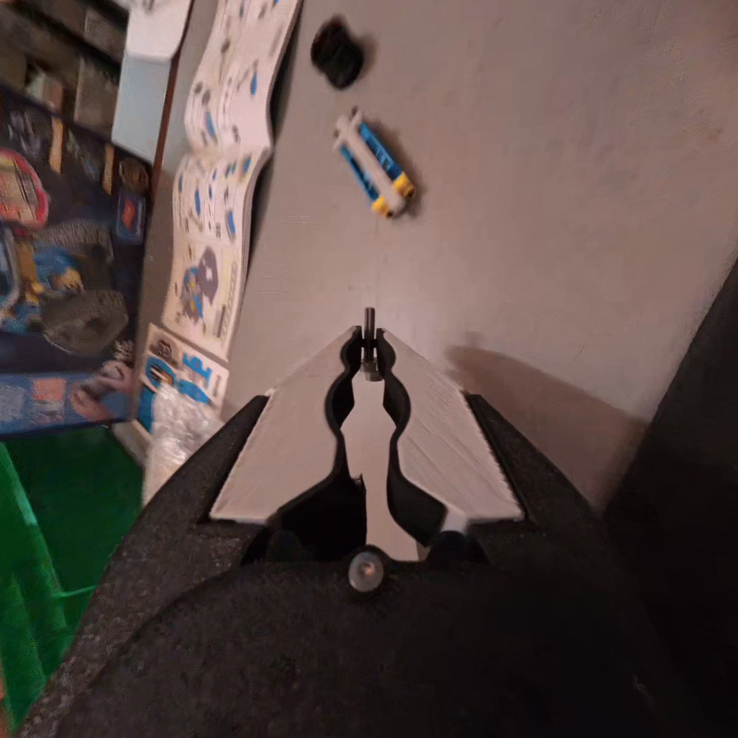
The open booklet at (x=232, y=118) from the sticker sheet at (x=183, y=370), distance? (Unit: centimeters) 24.0 cm
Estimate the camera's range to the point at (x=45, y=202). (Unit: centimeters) The camera is 31.4 cm from the point at (x=45, y=202).
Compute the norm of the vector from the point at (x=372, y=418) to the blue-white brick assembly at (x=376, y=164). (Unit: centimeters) 15.8 cm
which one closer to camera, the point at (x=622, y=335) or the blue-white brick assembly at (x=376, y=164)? The point at (x=622, y=335) is nearer the lens.
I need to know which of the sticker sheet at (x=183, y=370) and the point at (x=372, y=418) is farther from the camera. The more distant is the sticker sheet at (x=183, y=370).
